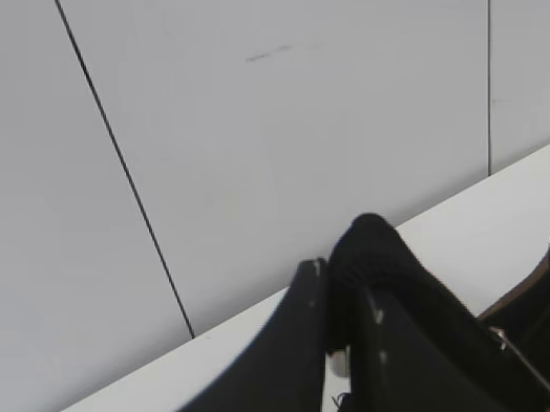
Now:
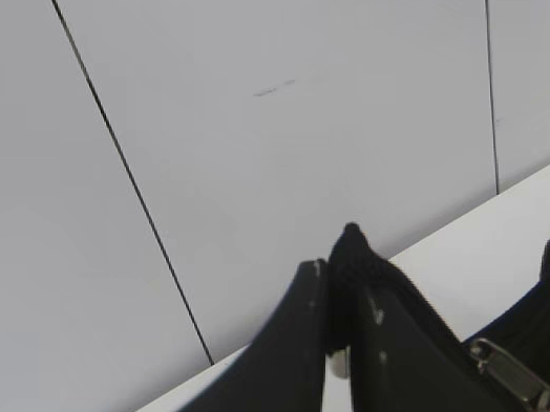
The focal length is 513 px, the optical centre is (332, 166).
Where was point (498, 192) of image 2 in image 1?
[490, 173]
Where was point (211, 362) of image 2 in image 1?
[192, 334]
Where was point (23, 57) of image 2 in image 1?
[0, 4]
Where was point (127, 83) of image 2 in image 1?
[112, 39]
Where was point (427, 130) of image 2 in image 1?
[423, 107]
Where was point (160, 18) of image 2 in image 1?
out of view
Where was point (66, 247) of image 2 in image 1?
[43, 212]
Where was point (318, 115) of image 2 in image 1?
[312, 85]
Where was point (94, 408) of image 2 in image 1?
[71, 381]
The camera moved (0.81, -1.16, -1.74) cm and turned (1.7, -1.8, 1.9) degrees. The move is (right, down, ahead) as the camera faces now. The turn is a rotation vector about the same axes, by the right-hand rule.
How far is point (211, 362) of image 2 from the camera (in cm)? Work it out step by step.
Match in image 1: (192, 334)
Lens distortion: small
With the camera's turn undone = (192, 334) rotated by (-1.7, 1.8, -1.9) degrees = (214, 354)
Shift in y = 354 - 362 = -8 px, too small to triangulate
Estimated depth: about 55.0 cm
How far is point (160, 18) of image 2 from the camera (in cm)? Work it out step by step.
Match in image 1: out of view, so can't triangulate
Estimated depth: about 40.8 cm
